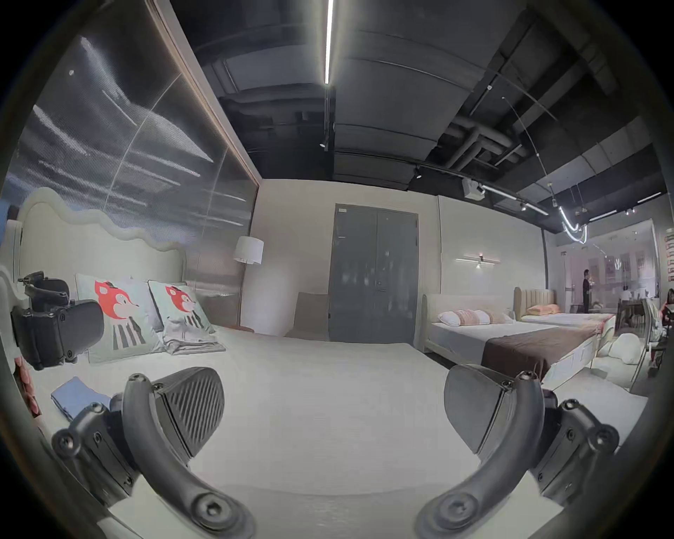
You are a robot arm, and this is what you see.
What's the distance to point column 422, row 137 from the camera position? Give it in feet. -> The camera is separated from point column 422, row 137 by 6.4 ft.
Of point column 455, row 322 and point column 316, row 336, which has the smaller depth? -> Between point column 455, row 322 and point column 316, row 336, the lens is nearest to point column 316, row 336.
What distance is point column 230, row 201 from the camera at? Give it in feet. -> The range from the camera to point column 230, row 201 is 7.7 ft.
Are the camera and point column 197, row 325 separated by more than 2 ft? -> Yes
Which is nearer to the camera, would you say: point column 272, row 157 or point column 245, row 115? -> Measured from the camera, the closer of point column 272, row 157 and point column 245, row 115 is point column 245, row 115.
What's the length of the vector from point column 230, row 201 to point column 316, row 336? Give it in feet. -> Between point column 230, row 201 and point column 316, row 336, the distance is 6.7 ft.
